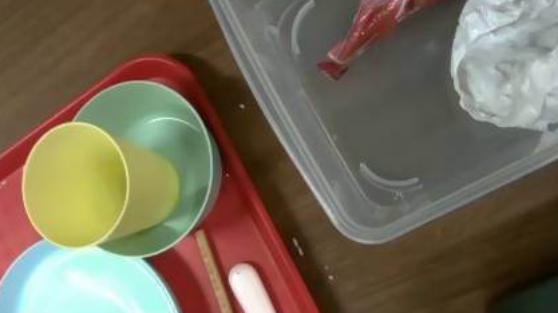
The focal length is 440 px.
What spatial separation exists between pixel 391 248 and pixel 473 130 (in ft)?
0.301

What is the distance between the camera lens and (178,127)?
1.082ft

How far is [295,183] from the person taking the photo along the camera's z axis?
0.310m

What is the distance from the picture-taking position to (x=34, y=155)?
10.27 inches

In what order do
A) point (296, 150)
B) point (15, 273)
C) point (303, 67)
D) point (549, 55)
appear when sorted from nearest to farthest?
point (296, 150) < point (549, 55) < point (303, 67) < point (15, 273)

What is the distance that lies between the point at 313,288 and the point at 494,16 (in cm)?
20.5

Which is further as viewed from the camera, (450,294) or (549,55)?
(450,294)

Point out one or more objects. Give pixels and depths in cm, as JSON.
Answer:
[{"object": "crumpled napkin", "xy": [553, 23], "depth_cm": 25.8}]

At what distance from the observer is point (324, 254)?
0.983 feet

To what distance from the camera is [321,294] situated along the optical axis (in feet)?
0.976

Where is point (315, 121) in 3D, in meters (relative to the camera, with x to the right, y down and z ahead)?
(0.025, -0.024, 0.305)

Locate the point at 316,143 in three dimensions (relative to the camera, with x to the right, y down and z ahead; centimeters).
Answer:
(2.5, -0.8, 29.7)

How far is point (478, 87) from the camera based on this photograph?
0.263 metres

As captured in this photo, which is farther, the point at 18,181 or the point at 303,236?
the point at 18,181

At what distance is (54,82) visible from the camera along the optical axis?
0.377 m

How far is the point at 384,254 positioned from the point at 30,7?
1.218 feet

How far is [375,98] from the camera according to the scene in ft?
0.976

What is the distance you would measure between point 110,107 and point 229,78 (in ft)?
0.301
